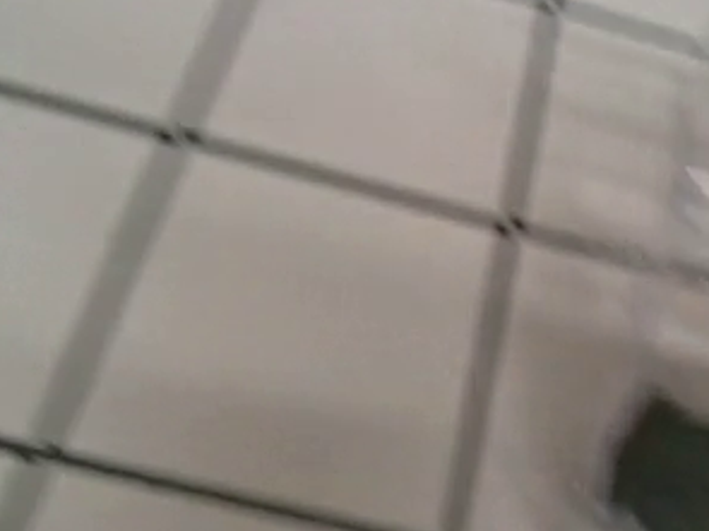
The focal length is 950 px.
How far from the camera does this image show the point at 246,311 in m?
0.257

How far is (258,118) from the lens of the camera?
0.292 m

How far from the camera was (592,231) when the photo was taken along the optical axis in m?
0.283

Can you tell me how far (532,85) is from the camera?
1.024ft

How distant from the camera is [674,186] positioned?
0.296 metres

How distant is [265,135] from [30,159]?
0.064 m

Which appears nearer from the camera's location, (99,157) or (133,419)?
(133,419)

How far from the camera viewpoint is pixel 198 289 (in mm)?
258

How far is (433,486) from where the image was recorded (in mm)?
235

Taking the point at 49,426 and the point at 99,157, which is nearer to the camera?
the point at 49,426

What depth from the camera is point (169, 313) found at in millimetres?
254

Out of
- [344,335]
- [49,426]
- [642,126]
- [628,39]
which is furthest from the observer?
[628,39]

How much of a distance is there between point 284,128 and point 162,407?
0.094 m

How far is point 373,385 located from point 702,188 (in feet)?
0.426

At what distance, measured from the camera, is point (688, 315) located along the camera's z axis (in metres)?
0.269

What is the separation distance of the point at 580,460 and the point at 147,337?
11.6cm

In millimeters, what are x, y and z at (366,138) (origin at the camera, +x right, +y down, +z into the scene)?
(4, -38, 292)

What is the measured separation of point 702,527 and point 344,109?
0.161 metres

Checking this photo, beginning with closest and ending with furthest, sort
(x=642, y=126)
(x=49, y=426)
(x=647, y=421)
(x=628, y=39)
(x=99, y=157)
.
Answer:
(x=647, y=421)
(x=49, y=426)
(x=99, y=157)
(x=642, y=126)
(x=628, y=39)

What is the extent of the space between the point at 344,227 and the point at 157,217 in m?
0.051

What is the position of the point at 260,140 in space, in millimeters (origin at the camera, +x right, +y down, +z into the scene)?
(-27, -36, 287)

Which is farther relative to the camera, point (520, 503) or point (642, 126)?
point (642, 126)

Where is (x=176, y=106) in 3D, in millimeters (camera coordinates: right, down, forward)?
(-51, -46, 290)
